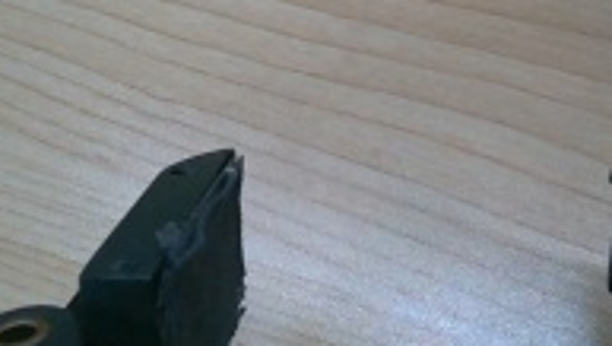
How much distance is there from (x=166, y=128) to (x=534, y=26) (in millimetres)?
83

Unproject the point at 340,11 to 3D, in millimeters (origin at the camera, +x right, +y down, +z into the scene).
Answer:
(8, -38, 160)

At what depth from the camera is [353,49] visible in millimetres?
153

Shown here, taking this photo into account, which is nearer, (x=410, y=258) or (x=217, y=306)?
(x=217, y=306)

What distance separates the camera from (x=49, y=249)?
0.473ft

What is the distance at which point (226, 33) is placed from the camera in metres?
0.165

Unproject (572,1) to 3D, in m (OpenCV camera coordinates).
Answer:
(0.059, -0.038, 0.146)

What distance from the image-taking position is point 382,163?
136 millimetres

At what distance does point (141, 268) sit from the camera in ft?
0.229

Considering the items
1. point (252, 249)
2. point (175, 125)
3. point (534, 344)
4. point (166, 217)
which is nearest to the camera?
point (166, 217)

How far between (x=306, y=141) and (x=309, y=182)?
1.0 cm

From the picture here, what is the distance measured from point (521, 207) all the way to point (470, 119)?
0.022 meters

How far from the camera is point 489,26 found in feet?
0.485

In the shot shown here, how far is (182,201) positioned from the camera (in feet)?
0.275

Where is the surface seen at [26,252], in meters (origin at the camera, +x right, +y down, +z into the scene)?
(-0.056, 0.016, 0.145)

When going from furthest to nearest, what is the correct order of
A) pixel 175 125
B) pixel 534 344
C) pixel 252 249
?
pixel 175 125 > pixel 252 249 > pixel 534 344

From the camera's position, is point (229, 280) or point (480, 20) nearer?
point (229, 280)

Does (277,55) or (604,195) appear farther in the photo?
(277,55)

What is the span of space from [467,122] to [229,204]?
0.211 feet

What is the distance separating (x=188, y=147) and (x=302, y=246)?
3.6cm

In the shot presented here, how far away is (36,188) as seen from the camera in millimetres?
153

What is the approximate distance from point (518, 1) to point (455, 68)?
23mm

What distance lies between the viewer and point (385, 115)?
14.2cm
